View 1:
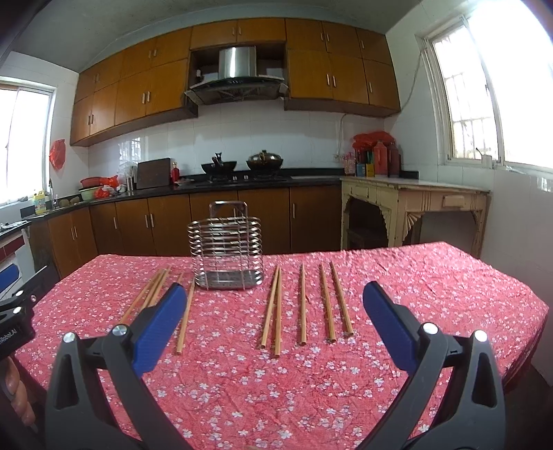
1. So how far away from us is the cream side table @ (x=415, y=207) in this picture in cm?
approx. 79.1 centimeters
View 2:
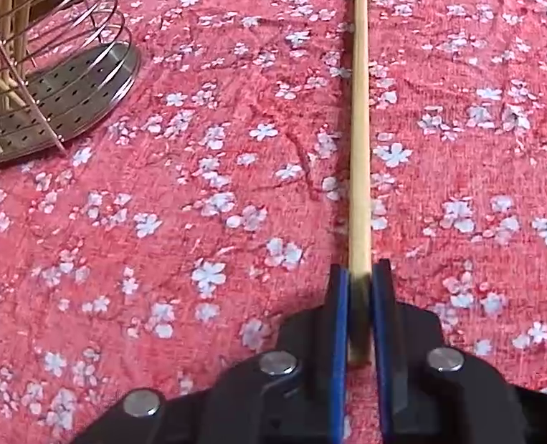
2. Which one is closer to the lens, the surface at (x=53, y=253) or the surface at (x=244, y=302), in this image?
the surface at (x=244, y=302)
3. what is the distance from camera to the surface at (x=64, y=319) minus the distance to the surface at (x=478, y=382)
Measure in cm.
approx. 8.4 centimeters
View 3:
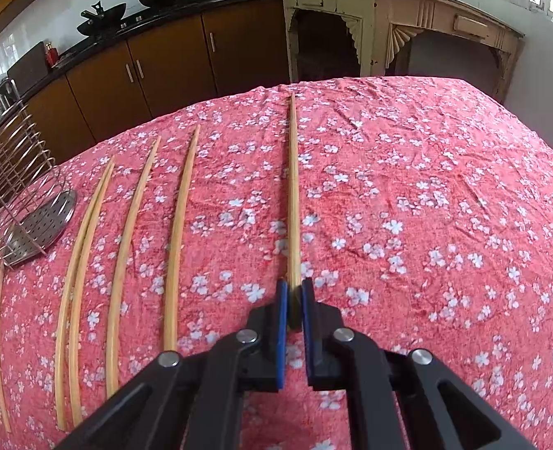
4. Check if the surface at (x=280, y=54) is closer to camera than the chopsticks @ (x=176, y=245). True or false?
false
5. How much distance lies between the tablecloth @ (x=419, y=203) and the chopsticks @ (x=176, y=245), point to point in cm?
approx. 17.0 centimeters
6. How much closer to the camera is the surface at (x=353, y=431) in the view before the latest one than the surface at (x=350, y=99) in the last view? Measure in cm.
15.5 centimeters
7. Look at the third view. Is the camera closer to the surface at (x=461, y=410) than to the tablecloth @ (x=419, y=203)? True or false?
true
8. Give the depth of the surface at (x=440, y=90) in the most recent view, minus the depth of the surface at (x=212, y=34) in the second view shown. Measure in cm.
7.0 centimeters
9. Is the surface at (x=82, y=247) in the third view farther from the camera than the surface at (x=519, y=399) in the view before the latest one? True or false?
true
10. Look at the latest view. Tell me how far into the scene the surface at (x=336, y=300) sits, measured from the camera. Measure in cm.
approx. 12.6 centimeters
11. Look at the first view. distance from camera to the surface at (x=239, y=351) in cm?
approx. 24.6 centimeters
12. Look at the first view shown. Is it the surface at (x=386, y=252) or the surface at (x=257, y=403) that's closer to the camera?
the surface at (x=257, y=403)
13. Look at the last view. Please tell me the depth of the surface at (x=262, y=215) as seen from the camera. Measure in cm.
approx. 16.8 centimeters
